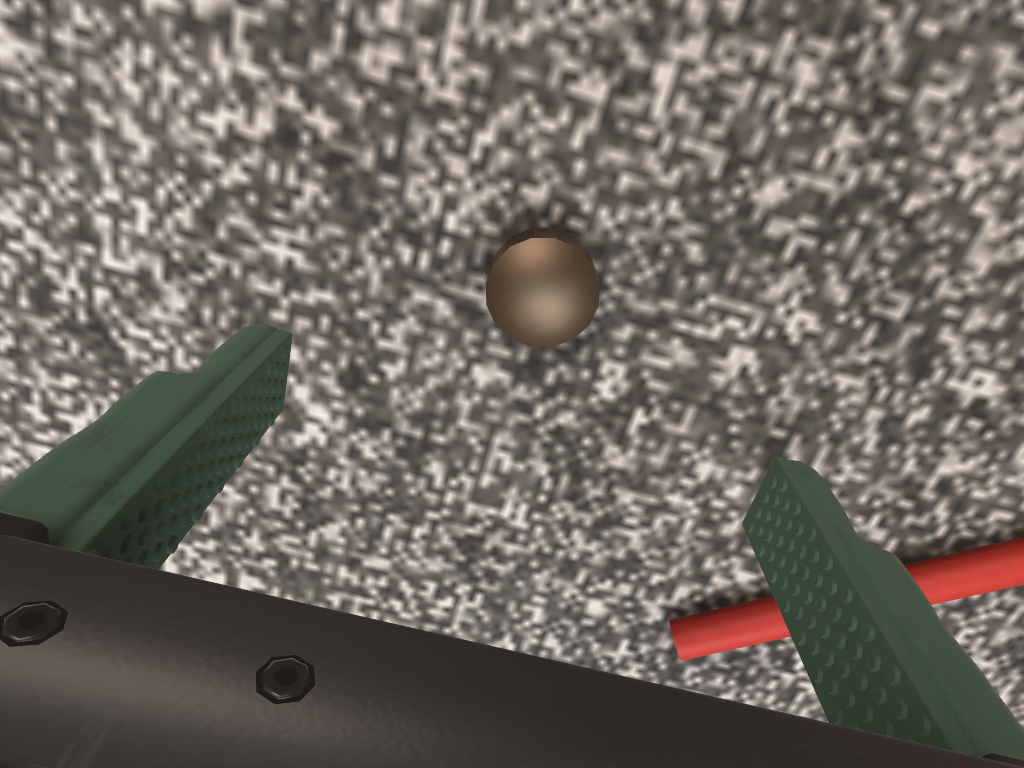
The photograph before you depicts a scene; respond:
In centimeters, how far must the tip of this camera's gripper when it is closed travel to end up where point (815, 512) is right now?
6.2

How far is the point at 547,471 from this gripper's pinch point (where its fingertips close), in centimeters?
16.0

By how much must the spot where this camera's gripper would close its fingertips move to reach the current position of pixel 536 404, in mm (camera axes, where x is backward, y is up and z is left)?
(-142, 2, -7)

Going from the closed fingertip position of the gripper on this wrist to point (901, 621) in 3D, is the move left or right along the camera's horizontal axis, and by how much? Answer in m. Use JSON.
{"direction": "right", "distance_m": 0.058}

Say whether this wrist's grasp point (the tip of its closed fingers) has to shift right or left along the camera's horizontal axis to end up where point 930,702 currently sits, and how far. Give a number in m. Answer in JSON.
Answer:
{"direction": "right", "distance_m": 0.054}

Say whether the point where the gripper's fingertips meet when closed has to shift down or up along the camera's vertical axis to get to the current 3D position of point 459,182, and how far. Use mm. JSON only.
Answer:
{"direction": "up", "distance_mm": 88}

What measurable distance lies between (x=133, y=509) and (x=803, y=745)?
8.4 centimetres

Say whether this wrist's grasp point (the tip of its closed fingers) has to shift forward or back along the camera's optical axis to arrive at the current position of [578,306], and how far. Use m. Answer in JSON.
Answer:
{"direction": "forward", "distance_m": 0.098}

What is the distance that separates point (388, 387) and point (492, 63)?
0.138 m

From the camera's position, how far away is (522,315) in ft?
0.827

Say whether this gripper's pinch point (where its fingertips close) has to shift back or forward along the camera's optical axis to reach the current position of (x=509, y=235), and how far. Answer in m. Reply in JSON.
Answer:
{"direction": "forward", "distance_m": 0.111}

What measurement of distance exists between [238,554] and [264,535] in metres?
0.020

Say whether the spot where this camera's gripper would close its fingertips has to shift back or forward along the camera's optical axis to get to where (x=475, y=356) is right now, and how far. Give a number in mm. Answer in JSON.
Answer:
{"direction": "forward", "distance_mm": 134}

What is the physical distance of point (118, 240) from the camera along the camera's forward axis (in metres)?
0.272

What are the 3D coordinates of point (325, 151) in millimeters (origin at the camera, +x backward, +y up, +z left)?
(-254, 88, 71)

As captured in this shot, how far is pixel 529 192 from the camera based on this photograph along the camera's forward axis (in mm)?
256

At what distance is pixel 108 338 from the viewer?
0.291 meters

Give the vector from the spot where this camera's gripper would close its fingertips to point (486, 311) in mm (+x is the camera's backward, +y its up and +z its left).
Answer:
(-125, 41, 14)

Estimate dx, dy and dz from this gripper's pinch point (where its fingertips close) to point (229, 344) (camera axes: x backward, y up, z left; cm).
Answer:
(2.1, 1.9, 5.9)

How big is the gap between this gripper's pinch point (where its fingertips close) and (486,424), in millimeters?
149
